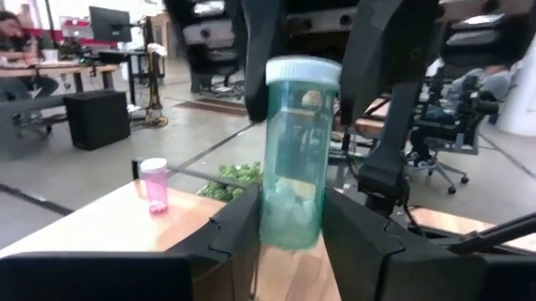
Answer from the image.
What's your best estimate of how long the green medicine bottle located at (x=302, y=76) is (millimeters)?
~68 mm.
What distance is the green medicine bottle located at (x=302, y=76) from the camera at (millimeters)?
~92 mm.
Width of the green medicine bottle located at (x=302, y=76) please. I need it in millimeters.
~22 mm.
